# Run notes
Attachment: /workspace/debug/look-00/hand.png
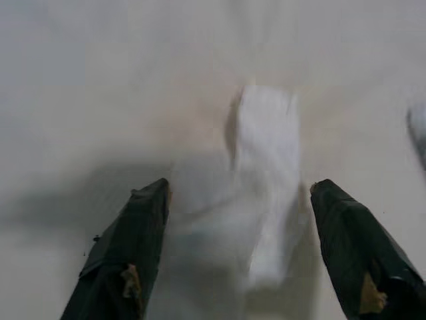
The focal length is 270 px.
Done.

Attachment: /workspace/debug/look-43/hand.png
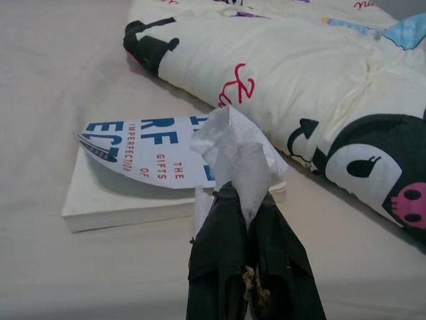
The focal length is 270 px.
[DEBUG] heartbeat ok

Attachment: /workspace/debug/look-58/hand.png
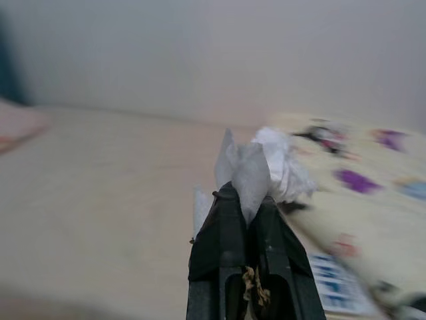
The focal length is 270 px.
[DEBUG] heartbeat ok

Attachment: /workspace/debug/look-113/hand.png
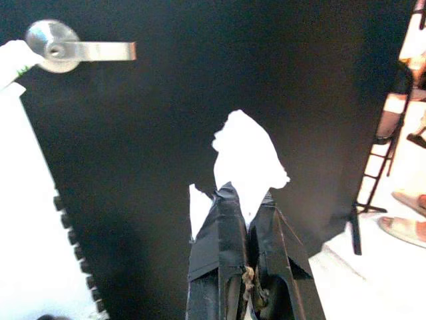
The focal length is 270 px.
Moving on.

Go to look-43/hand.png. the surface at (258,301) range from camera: 66 mm
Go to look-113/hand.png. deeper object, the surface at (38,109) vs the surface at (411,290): the surface at (411,290)
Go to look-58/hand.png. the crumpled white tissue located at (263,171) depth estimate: 85 mm
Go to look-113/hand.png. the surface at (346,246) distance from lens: 1095 mm
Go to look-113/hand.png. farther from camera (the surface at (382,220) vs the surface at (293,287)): the surface at (382,220)
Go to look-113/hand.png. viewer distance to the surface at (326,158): 831 mm
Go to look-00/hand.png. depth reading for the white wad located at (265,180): 93 mm
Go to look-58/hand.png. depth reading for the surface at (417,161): 897 mm
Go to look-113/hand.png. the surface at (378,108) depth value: 871 mm
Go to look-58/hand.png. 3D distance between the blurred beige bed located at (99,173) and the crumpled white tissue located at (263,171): 877 mm
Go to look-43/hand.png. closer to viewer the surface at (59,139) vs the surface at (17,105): the surface at (59,139)
